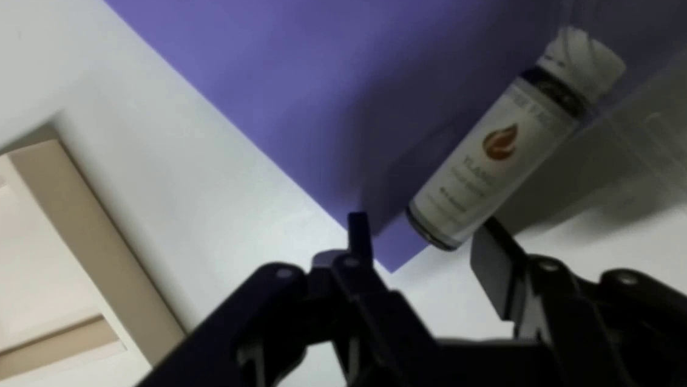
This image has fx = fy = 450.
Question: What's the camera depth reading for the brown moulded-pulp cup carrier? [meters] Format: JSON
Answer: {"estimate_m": null}

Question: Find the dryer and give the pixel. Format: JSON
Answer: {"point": null}

Question: Along the viewing direction, how far away is the single white-labelled vial? [meters] Format: JSON
Answer: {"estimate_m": 0.136}

